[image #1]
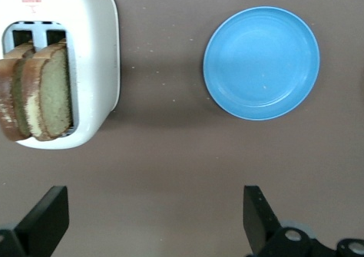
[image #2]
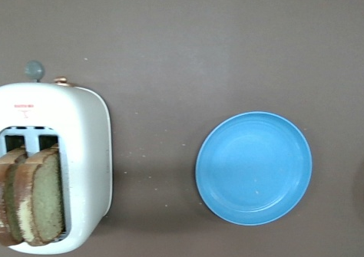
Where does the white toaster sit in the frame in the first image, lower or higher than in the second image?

Higher

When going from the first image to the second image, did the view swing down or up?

Up

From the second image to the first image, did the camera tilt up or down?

Down

